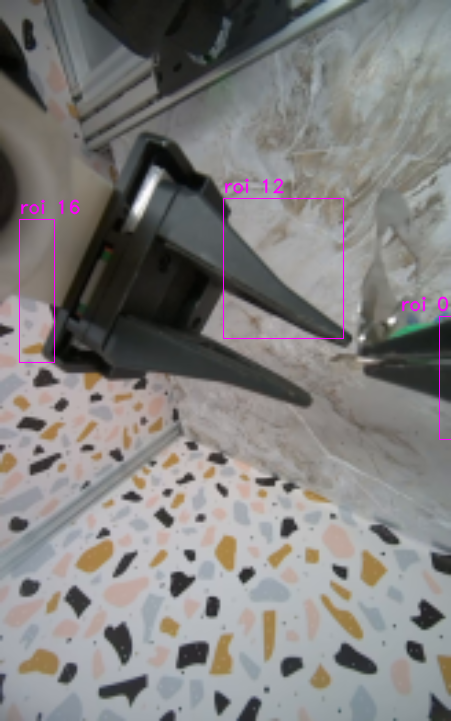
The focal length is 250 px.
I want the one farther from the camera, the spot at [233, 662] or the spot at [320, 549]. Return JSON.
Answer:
{"answer": "spot at [320, 549]"}
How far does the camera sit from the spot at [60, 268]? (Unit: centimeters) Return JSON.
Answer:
{"answer_cm": 9.6}
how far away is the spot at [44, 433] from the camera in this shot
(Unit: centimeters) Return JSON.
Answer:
{"answer_cm": 54.3}
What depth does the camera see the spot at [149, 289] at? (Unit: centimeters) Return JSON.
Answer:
{"answer_cm": 10.4}
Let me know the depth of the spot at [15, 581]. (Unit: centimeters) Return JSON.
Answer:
{"answer_cm": 49.5}
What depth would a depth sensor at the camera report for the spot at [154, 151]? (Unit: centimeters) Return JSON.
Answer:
{"answer_cm": 9.8}
